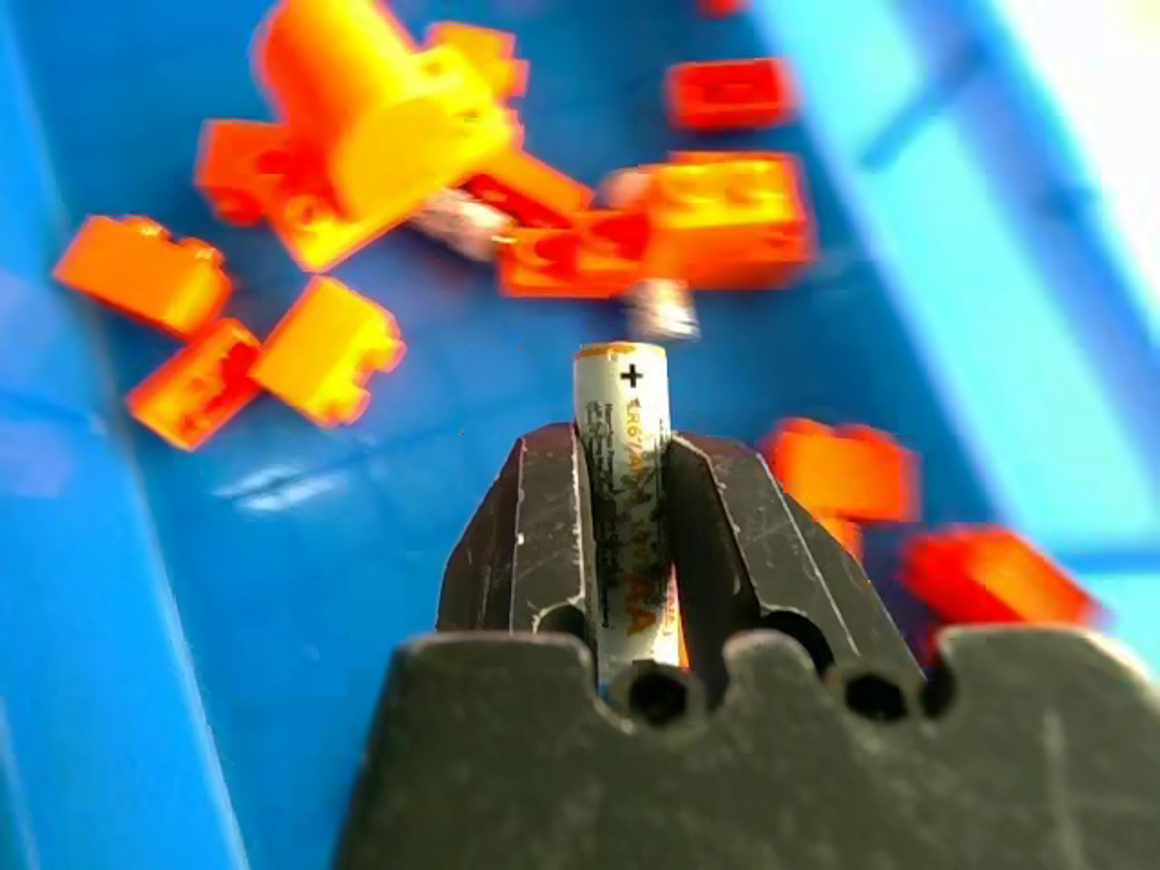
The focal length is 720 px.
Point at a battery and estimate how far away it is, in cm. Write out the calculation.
Position in the image: (473, 227)
Edges: (425, 201), (498, 242)
Size in pixels = sqrt((498 - 425)^2 + (242 - 201)^2) = 84 px
Physical size: about 2.1 cm
Distance from the camera = focal length * physical size / size in pixels = 720 * 2.1 / 84 = 18.0 cm
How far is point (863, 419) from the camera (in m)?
0.181
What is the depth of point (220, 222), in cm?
18.2
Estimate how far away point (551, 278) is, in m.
0.175
